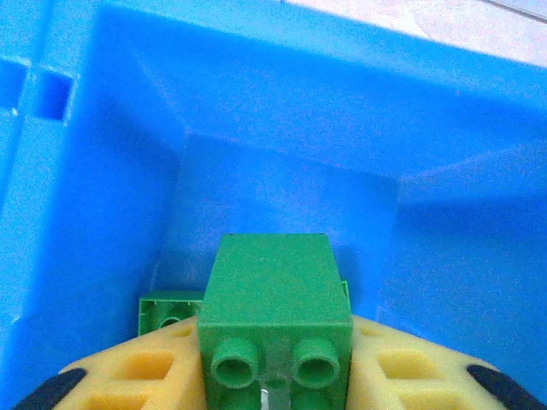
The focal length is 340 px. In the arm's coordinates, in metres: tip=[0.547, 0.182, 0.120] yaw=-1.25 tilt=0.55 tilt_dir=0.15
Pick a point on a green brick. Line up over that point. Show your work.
Green brick: pixel (273, 290)
Where the gripper would land: (274, 332)
Offset right in the image ~ -0.002 m
Offset up in the image ~ 0.014 m
Image right, in the arm's axes = (cos(yaw), sin(yaw)) = (cos(-1.25), sin(-1.25)) = (0.315, -0.949)
Image up, in the arm's axes = (-sin(yaw), cos(yaw)) = (0.949, 0.315)
Move = offset right * image right + offset up * image up = -0.002 * (0.315, -0.949) + 0.014 * (0.949, 0.315) = (0.013, 0.006) m
Target = tip + move = (0.547, 0.182) + (0.013, 0.006) = (0.560, 0.188) m
Distance to move = sqrt(0.013**2 + 0.006**2) = 0.014 m
Lined up before moving (within 0.02 m)? 0.014 < 0.02, so yes
